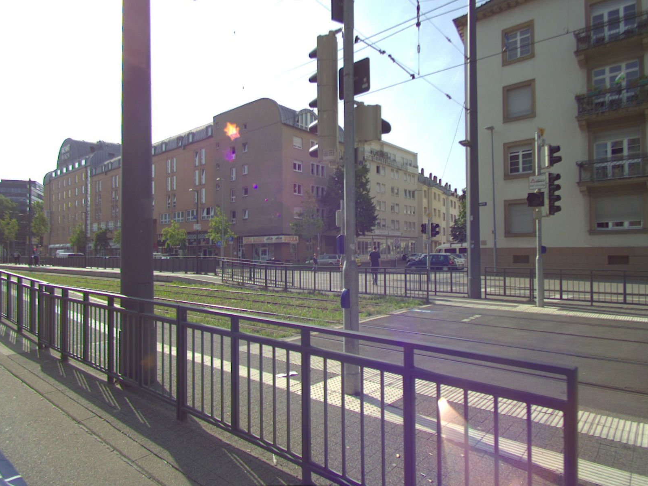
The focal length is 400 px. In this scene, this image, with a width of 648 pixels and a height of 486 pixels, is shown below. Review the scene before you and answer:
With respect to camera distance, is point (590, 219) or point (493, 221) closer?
point (590, 219)

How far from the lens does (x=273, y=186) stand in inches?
1831

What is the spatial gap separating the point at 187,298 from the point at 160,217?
55.8m

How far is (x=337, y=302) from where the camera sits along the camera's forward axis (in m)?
11.6

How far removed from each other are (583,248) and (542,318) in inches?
581

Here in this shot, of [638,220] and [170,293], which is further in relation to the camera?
[638,220]

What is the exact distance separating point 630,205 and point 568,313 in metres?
14.2

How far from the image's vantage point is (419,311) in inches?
389

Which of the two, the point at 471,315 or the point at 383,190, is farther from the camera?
the point at 383,190

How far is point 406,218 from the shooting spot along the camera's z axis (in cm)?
7147

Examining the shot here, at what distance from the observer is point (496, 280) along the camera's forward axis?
12.7 m

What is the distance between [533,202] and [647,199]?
15.3ft

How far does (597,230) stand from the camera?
2066cm

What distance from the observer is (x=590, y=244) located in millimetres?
20887

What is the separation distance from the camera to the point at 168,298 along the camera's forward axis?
13.5 metres

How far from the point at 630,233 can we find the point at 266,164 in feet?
117

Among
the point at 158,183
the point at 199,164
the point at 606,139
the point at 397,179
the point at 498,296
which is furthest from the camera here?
the point at 397,179

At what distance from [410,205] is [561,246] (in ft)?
170

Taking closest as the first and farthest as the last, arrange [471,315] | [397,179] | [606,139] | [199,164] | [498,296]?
1. [471,315]
2. [498,296]
3. [606,139]
4. [199,164]
5. [397,179]

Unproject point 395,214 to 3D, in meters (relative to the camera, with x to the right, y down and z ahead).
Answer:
(11.81, -4.62, 68.54)

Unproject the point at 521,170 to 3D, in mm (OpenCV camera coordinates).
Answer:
(11031, -3962, 23341)

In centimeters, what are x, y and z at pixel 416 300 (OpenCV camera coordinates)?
(258, 157, 1158)

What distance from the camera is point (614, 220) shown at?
20484mm
